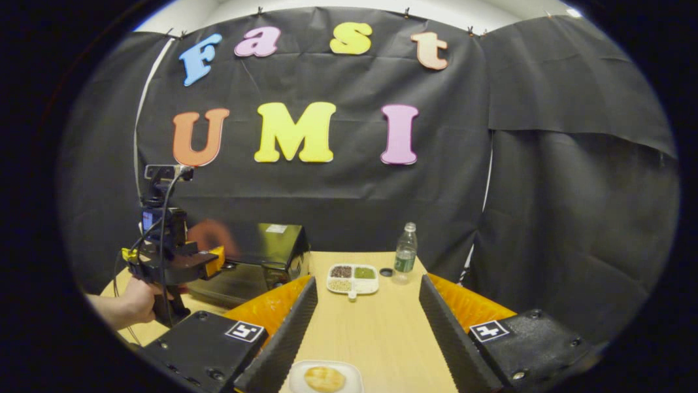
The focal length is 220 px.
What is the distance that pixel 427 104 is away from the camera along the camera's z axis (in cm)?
84.5

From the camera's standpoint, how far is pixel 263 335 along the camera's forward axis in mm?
67

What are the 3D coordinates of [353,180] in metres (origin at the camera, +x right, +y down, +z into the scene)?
(0.021, -0.080, 0.904)

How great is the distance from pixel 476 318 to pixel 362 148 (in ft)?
2.853

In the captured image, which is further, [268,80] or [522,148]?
[268,80]

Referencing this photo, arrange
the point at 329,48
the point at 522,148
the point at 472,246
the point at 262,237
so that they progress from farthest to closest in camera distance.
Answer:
the point at 472,246 > the point at 329,48 > the point at 522,148 > the point at 262,237

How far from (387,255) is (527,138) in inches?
31.40

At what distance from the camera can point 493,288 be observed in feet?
2.293

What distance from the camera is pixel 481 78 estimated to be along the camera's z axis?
78.2 cm

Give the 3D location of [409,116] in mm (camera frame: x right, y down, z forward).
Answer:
(269, -418, 862)

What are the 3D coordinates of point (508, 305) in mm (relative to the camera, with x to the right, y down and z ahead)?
(662, 530, 567)

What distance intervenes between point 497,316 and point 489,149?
104.9 centimetres

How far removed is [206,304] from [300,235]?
378 millimetres

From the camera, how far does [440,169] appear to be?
89.0 cm

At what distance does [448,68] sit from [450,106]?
0.264 m

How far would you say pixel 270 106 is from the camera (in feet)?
2.732

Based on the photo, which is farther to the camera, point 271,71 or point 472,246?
point 472,246

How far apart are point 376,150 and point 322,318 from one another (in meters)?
0.754

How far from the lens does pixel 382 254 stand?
74.5 cm

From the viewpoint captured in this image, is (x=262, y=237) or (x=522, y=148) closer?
(x=262, y=237)

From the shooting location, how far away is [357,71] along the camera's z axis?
0.821 meters

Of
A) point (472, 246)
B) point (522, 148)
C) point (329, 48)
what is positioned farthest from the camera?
point (472, 246)

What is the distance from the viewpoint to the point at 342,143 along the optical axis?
887 millimetres
